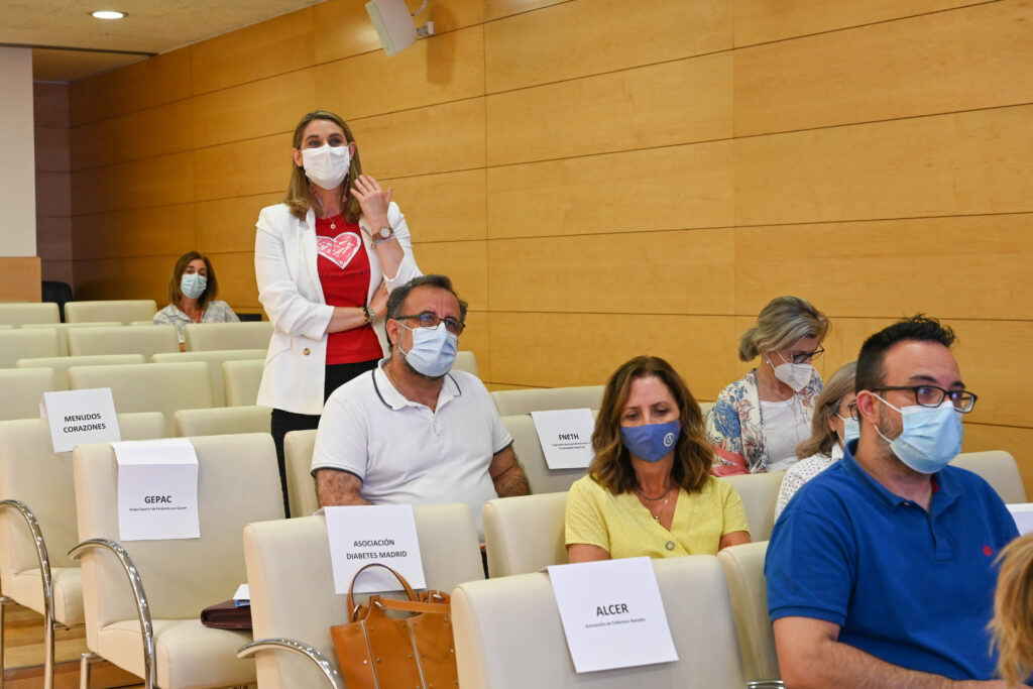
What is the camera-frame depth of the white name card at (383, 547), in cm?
250.2
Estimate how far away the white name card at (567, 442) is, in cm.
376.8
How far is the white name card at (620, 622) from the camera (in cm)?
199.9
